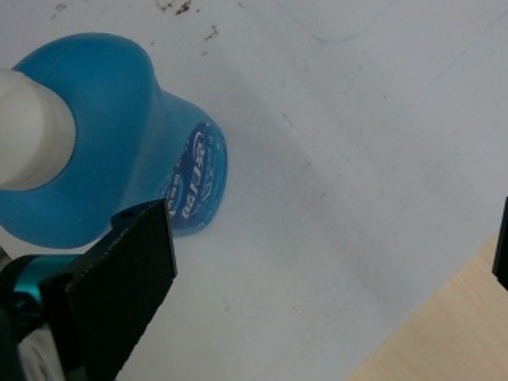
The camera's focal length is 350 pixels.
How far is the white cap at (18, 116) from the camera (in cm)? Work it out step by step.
Actual size: about 3.2 cm
Opposite edges: (18, 73), (18, 189)
Apparent size = 189 - 73 = 116 px
Distance = focal length * actual size / apparent size = 350 * 3.2 / 116 = 9.7 cm
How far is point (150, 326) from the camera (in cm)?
27.0
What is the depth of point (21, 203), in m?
0.112
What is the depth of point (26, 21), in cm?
28.8
